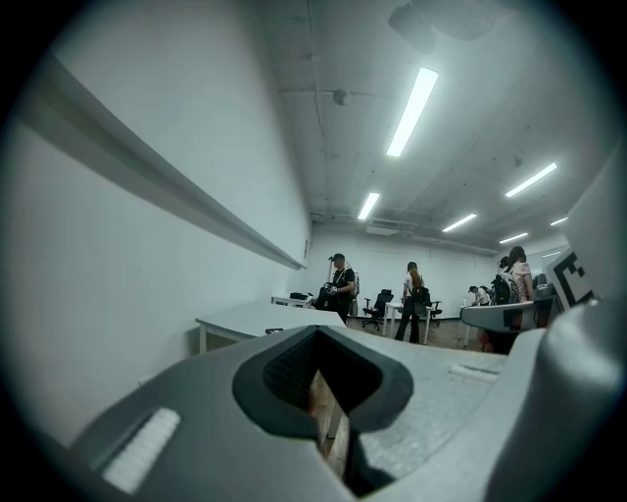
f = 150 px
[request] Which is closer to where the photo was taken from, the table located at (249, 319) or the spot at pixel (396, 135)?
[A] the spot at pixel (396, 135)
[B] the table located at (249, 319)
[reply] B
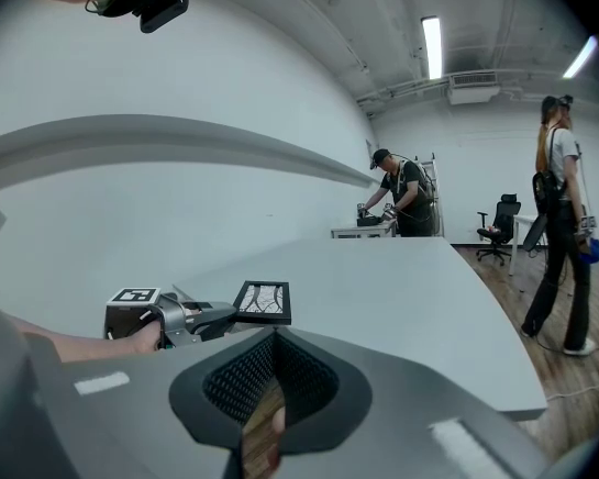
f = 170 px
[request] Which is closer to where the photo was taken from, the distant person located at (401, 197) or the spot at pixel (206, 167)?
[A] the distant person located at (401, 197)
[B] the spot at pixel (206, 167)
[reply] B
